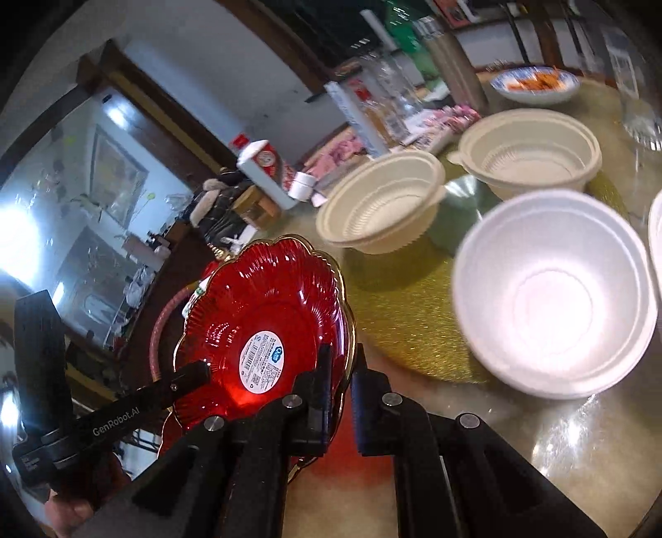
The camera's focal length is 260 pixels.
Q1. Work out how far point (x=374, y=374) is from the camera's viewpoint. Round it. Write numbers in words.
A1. ten centimetres

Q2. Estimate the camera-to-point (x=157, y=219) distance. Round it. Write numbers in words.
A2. one hundred eighteen centimetres

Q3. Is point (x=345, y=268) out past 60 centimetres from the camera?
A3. no

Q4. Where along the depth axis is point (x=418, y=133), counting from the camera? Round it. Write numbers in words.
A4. thirty-seven centimetres

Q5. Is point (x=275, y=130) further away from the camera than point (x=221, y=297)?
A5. yes

